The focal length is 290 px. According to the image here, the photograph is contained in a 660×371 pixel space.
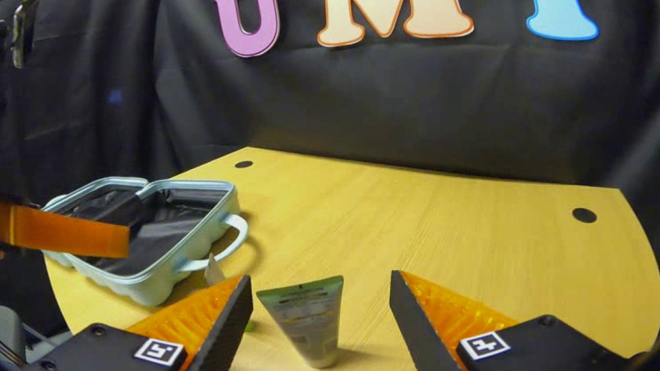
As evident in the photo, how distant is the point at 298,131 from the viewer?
80.4cm

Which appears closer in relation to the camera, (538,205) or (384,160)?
(538,205)

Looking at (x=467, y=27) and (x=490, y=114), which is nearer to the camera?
(x=467, y=27)

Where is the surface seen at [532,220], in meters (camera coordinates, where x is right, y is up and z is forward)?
(0.378, -0.085, 0.435)

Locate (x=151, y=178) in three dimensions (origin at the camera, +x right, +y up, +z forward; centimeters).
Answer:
(-75.2, 1.5, 104.7)

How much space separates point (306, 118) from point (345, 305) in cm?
57.7

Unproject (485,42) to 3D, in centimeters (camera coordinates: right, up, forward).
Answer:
(33.6, 33.4, 47.0)

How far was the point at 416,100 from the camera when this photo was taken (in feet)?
1.985

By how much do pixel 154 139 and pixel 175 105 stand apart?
192 mm

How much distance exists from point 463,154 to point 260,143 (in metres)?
0.619

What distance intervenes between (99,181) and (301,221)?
552 mm

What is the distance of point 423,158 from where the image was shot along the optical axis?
0.672m

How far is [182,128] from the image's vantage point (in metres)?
1.017

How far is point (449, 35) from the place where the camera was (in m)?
0.495

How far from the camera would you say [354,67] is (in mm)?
627

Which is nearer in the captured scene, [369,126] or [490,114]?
[490,114]

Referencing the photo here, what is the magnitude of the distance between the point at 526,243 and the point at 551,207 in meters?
0.148

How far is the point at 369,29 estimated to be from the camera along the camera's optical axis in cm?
56.3

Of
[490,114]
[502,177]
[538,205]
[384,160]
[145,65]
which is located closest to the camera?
[538,205]

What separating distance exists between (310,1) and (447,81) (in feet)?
1.364

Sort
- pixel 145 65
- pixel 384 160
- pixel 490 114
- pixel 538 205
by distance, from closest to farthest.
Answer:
pixel 538 205 < pixel 490 114 < pixel 384 160 < pixel 145 65

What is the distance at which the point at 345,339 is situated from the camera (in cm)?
29.1

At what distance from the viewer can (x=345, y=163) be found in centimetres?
76.8
